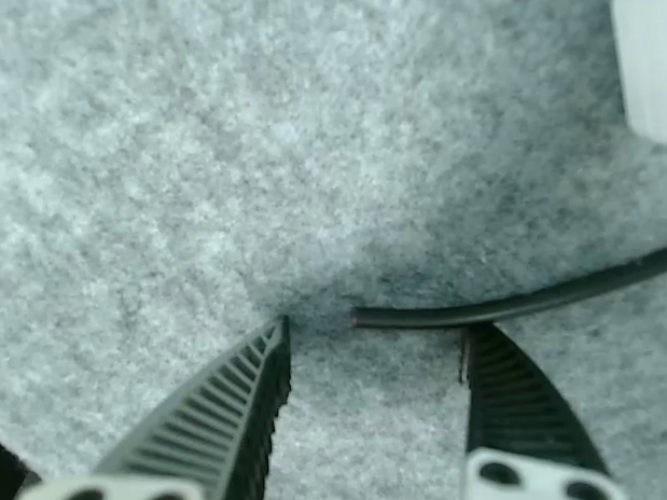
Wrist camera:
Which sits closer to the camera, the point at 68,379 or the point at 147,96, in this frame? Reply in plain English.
the point at 147,96
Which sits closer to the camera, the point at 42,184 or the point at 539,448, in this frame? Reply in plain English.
the point at 539,448
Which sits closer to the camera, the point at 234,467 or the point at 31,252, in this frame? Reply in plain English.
the point at 234,467
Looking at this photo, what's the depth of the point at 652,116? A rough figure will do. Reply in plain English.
11 cm.
